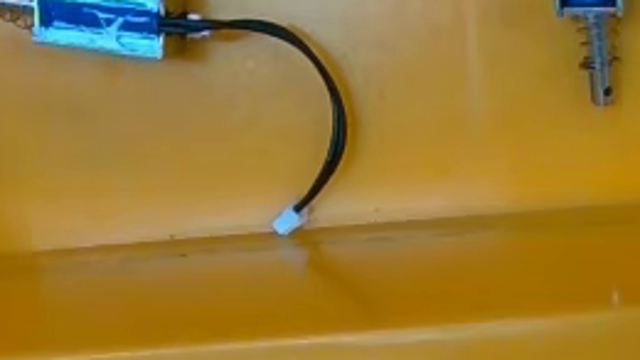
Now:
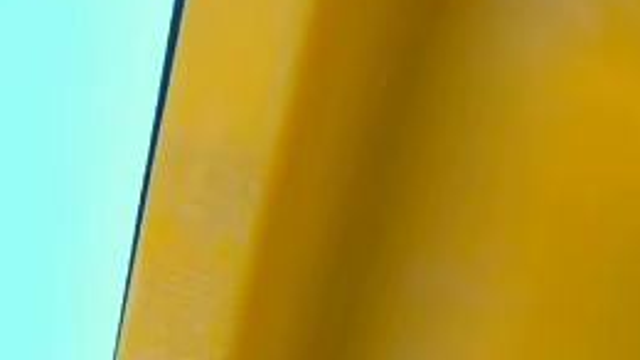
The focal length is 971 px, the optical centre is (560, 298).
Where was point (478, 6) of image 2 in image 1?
out of view
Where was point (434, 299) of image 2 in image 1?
out of view
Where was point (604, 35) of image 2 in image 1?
out of view
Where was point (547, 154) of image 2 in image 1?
out of view
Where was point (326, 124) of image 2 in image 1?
out of view
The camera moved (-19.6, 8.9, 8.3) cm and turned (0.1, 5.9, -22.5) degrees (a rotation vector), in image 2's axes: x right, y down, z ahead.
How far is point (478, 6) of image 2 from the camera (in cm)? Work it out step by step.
Same point in image 1: out of view, so can't triangulate
Estimated depth ≈ 18.2 cm
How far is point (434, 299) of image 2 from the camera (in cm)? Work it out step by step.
Same point in image 1: out of view, so can't triangulate
Estimated depth ≈ 20.0 cm
